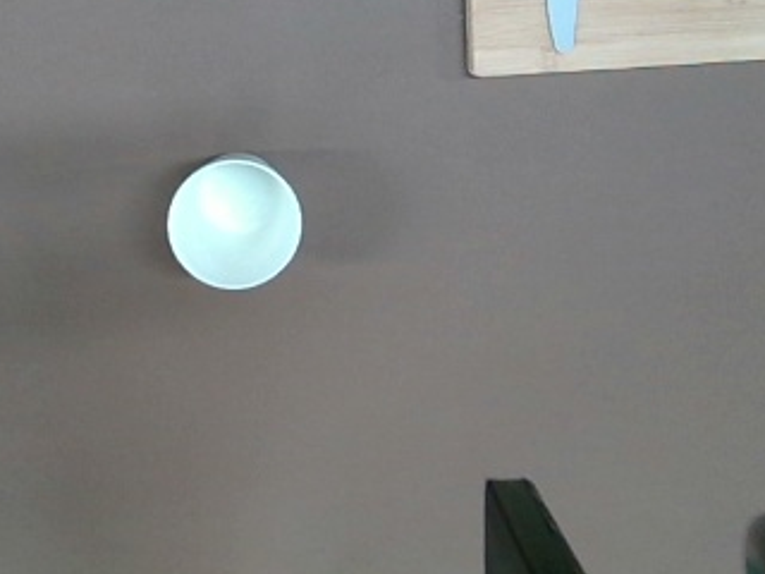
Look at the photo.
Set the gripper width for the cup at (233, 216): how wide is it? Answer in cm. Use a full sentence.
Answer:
The estimated width of the cup at (233, 216) is 7.8 cm.
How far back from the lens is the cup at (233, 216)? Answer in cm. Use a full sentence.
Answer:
The depth of the cup at (233, 216) is 58.6 cm.
